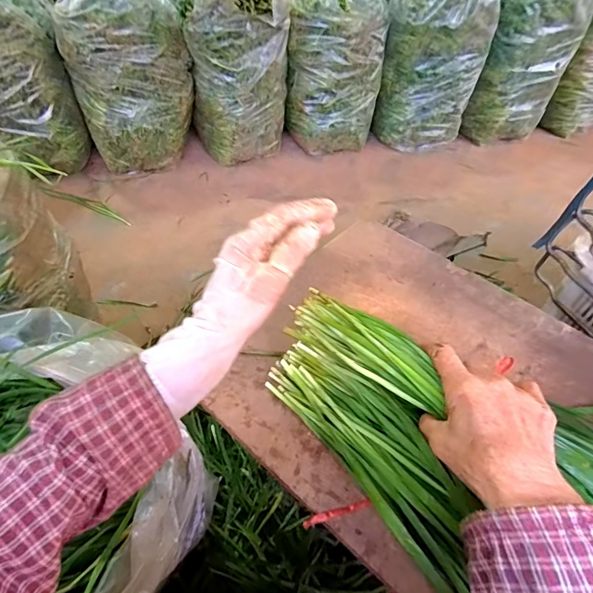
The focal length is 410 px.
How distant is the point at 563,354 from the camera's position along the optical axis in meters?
0.553

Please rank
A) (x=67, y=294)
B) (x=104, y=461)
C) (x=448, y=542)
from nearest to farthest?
(x=104, y=461), (x=448, y=542), (x=67, y=294)

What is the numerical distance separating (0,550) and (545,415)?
0.371 m

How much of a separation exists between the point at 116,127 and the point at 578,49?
1.567m

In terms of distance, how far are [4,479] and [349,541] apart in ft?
0.948

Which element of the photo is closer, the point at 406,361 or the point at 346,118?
the point at 406,361

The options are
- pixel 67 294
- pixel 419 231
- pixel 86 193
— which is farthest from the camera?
pixel 86 193

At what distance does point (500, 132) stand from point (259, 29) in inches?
38.69

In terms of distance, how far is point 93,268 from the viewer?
0.992 m

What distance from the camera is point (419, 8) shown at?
49.72 inches

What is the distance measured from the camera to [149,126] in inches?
48.01

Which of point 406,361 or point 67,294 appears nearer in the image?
point 406,361

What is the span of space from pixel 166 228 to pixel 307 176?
1.754 feet

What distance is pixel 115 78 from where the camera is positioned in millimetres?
1115

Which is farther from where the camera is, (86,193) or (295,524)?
(86,193)

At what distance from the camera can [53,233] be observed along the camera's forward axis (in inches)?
26.86

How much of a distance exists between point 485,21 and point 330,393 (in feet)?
4.560

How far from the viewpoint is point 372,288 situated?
0.596 metres

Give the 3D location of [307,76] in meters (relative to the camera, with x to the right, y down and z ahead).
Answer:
(0.029, -0.693, 1.314)

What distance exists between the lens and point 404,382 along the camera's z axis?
351mm

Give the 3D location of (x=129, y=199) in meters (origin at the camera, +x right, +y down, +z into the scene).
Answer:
(-0.529, -0.302, 1.244)

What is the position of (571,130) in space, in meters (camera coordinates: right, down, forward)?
(1.055, -0.643, 1.704)

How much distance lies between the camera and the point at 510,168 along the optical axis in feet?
4.944
